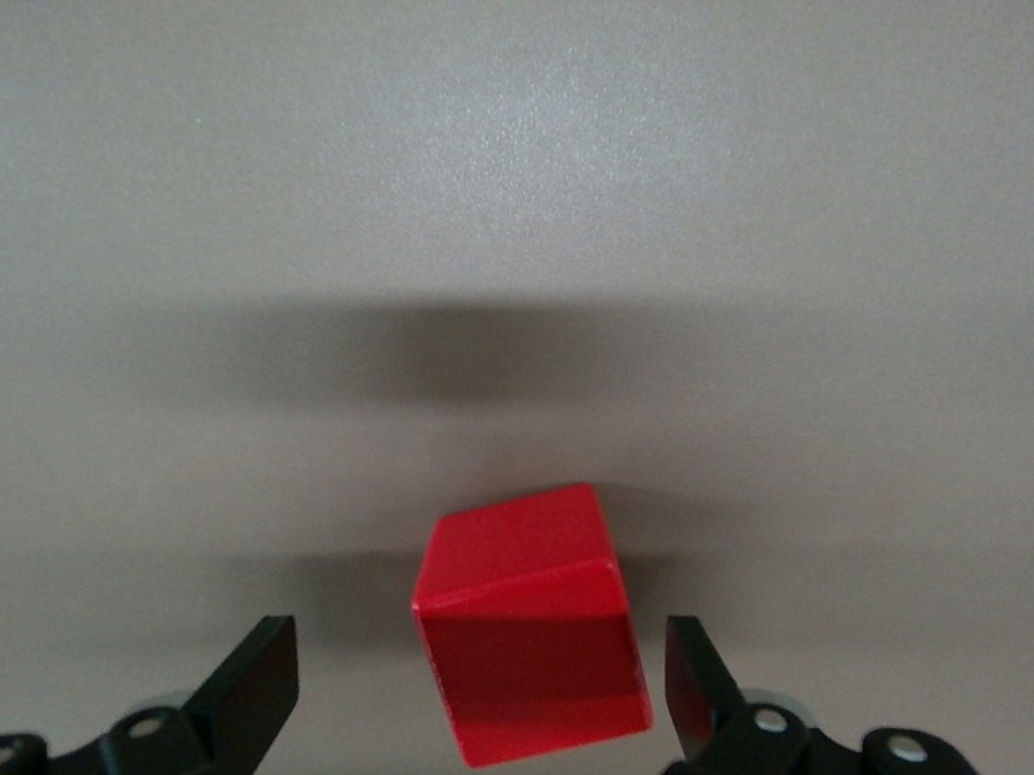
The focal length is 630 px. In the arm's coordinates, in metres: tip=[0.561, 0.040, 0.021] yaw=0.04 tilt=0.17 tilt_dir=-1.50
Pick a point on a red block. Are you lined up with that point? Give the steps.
Red block: at (519, 598)
Where the gripper would land: (482, 631)
Error right in the picture ≈ 0.010 m
Error up in the picture ≈ 0.019 m
Picture right, in the arm's axes = (cos(yaw), sin(yaw)) = (cos(0.04), sin(0.04)) = (0.999, 0.040)
Picture up, in the arm's axes = (-sin(yaw), cos(yaw)) = (-0.040, 0.999)
Move = error right × picture right + error up × picture up = 0.010 × (0.999, 0.040) + 0.019 × (-0.040, 0.999) = (0.009, 0.019) m
Goal = tip + move = (0.561, 0.040) + (0.009, 0.019) = (0.570, 0.059) m
Length of the move = √(0.009² + 0.019²) = 0.021 m
Lined up (within 0.02 m)? 0.021 ≥ 0.02, so no
